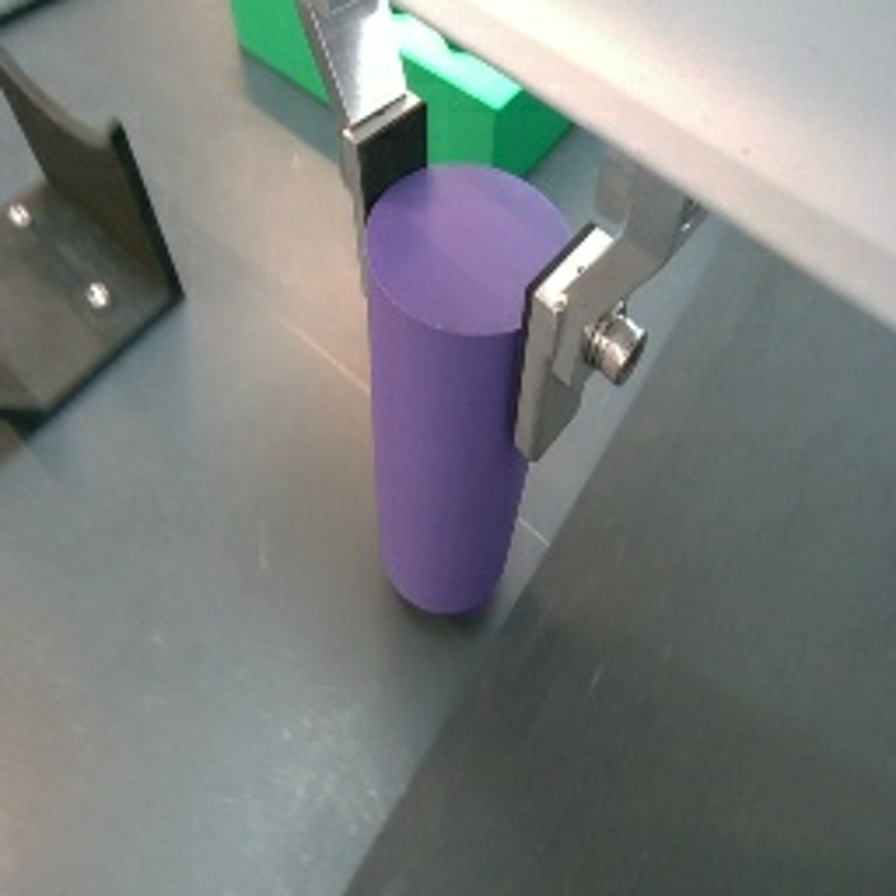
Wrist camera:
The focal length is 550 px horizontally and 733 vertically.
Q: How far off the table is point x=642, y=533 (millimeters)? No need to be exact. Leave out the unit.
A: 39
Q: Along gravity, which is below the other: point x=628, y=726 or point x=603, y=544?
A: point x=603, y=544
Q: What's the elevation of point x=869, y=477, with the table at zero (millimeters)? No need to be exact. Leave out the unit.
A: 85
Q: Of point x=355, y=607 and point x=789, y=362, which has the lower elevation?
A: point x=355, y=607
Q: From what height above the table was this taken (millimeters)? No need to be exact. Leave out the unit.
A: 201
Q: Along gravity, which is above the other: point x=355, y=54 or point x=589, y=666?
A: point x=355, y=54
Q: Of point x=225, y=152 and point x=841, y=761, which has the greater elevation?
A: point x=841, y=761
